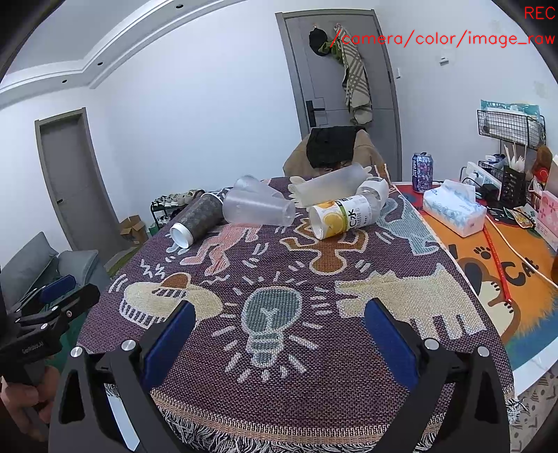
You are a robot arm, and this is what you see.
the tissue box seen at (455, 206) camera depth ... 12.7 in
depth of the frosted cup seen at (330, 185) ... 21.3 in
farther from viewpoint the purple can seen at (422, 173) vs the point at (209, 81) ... the point at (209, 81)
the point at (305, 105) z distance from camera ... 61.6 in
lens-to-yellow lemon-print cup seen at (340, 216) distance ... 14.5 in
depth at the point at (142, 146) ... 73.8 in
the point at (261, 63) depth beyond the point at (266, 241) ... 37.8 in
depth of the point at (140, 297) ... 13.0 in
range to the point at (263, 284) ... 12.7 in
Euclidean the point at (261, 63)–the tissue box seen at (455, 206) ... 74.1 in
